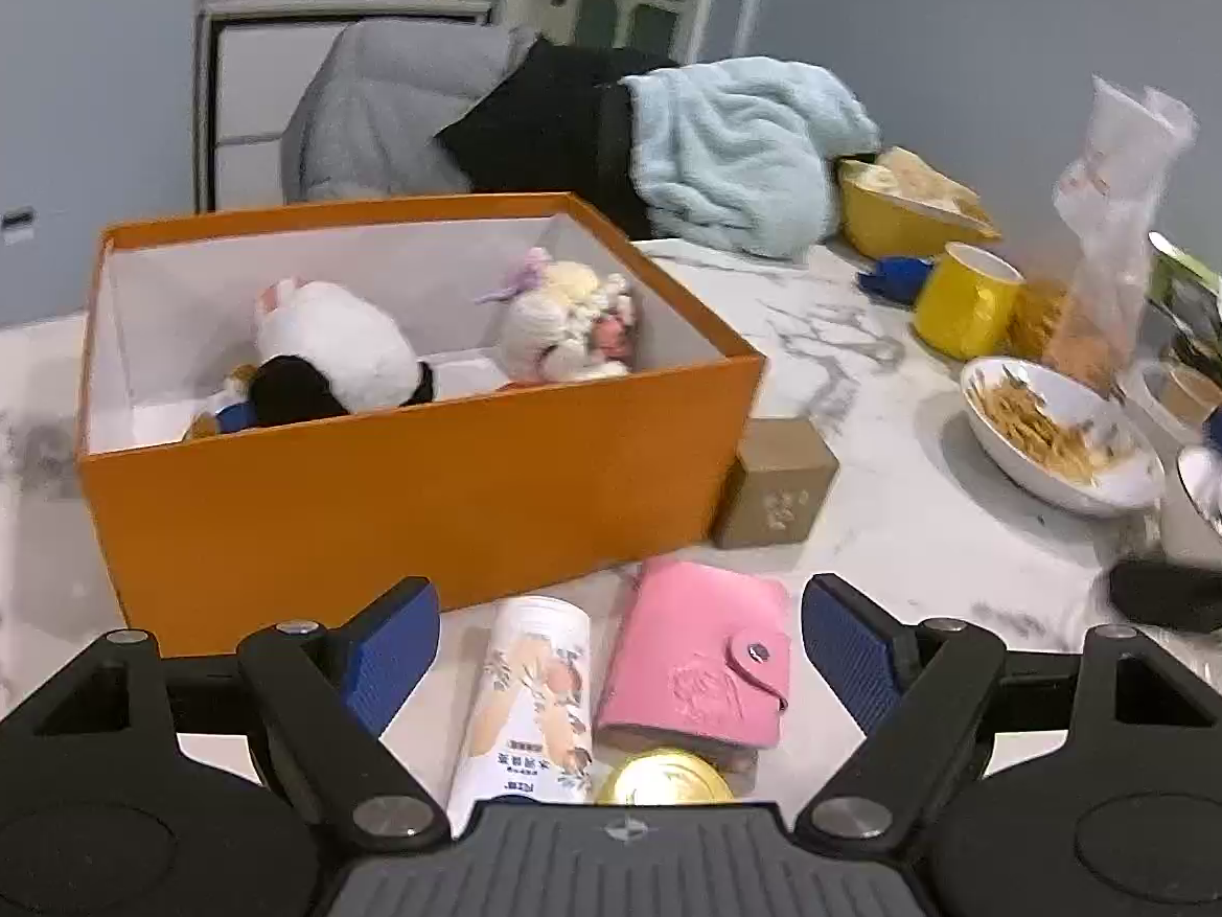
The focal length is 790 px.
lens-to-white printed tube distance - 29cm
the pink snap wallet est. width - 8cm
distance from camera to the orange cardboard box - 29cm
